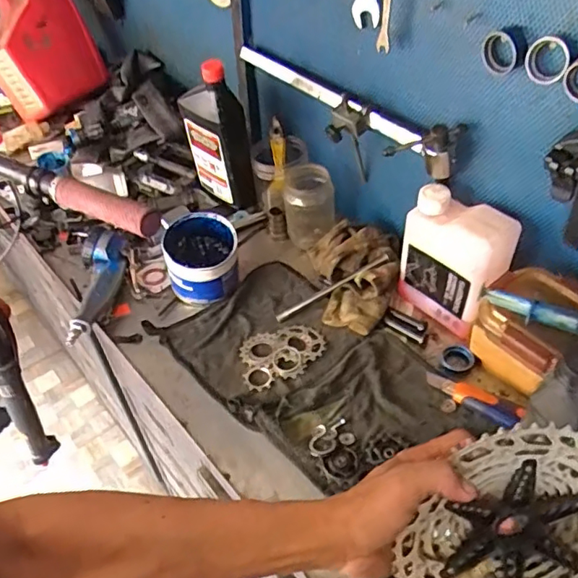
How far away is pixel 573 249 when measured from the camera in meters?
0.592

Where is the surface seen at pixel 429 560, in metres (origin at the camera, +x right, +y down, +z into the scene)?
(0.111, 0.213, 0.429)

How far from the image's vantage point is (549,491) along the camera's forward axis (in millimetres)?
429

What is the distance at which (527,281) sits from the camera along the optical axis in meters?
0.601

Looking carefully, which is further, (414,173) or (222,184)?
(222,184)

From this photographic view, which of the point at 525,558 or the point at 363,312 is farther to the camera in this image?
the point at 363,312

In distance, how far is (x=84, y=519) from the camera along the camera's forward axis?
1.210ft

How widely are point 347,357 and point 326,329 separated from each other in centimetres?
5.6

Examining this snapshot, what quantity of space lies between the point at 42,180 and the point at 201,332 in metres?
0.274

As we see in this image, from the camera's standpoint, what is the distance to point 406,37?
2.062 feet

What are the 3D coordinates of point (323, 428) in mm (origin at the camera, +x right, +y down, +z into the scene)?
(40, 163, 636)

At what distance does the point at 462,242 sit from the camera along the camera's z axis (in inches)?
24.62

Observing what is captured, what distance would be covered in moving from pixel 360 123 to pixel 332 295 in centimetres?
23.0

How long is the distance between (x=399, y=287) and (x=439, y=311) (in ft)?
0.210

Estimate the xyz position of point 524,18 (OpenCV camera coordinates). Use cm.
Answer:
(22.2, -25.4, 51.2)

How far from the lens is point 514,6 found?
51.4 cm

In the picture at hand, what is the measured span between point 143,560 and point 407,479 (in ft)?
0.623

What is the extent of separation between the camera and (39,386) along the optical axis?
1682mm

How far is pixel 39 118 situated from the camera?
108.1cm

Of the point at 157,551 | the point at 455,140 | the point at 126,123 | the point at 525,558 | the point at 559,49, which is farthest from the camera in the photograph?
the point at 126,123

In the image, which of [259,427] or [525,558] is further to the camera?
[259,427]

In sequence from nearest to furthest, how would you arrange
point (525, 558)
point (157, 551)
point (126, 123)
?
1. point (157, 551)
2. point (525, 558)
3. point (126, 123)

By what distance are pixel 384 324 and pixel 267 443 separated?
0.227 m
